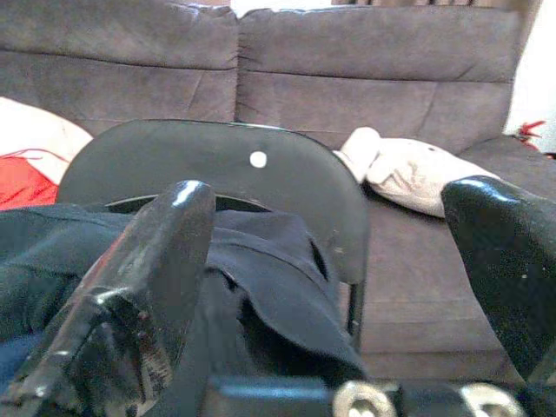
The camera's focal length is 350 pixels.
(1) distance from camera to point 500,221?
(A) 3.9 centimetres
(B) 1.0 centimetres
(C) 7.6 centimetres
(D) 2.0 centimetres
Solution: C
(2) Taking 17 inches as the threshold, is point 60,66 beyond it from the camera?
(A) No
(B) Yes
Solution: B
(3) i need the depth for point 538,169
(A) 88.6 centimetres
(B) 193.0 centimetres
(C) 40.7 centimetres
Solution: A
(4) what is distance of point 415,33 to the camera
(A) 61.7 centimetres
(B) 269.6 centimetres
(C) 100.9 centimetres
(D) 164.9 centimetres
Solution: C
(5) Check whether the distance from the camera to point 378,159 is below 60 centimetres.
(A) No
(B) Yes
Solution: A
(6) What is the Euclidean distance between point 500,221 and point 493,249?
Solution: 0.7 centimetres
